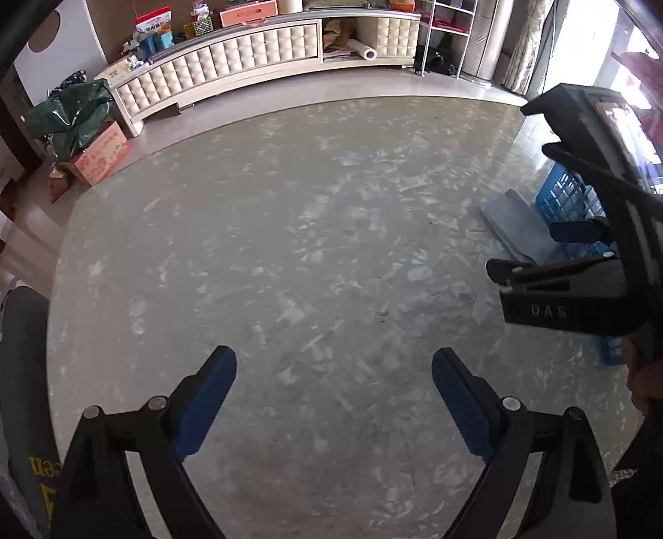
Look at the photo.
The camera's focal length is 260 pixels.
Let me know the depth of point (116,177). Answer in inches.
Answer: 10.5 inches.
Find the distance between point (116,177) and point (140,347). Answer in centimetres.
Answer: 26.6 centimetres.
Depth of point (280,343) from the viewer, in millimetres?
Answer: 176 millimetres.
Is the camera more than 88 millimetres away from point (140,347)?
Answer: Yes.
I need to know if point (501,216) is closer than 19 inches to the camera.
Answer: Yes.
